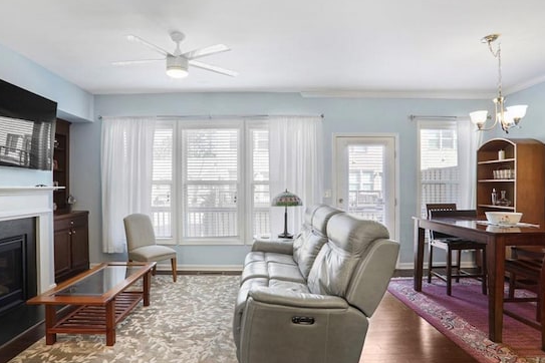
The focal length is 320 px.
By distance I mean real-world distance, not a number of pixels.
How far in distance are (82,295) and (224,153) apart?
2731mm

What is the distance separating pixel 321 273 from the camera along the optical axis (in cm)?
237

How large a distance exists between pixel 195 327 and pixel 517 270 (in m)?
2.88

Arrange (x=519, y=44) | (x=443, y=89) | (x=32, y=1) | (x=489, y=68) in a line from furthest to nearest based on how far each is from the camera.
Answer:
(x=443, y=89) > (x=489, y=68) > (x=519, y=44) > (x=32, y=1)

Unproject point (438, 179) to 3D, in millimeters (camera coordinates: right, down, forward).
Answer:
(2465, -20, 4904)

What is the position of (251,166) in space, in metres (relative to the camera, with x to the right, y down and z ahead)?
(-0.32, -0.21, 4.74)

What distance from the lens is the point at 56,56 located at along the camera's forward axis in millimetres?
3351

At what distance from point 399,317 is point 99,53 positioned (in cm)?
399

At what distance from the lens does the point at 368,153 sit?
16.0 feet

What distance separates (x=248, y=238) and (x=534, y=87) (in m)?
4.35

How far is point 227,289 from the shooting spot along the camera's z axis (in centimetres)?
383

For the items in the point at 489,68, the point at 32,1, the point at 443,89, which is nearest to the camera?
the point at 32,1

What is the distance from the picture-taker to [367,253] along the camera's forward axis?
203cm

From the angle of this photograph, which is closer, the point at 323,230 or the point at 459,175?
the point at 323,230

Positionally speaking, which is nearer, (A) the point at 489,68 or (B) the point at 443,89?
(A) the point at 489,68

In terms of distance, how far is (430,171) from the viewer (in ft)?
16.1

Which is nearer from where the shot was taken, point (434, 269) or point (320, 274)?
point (320, 274)

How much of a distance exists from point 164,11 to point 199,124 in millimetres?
2249

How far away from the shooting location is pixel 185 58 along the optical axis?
9.00 feet

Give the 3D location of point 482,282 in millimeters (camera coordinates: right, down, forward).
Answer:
(2434, 1176, 3824)

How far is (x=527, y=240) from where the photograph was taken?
261 cm

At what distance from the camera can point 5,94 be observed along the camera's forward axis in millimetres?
2962

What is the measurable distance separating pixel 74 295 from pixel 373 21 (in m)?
3.30
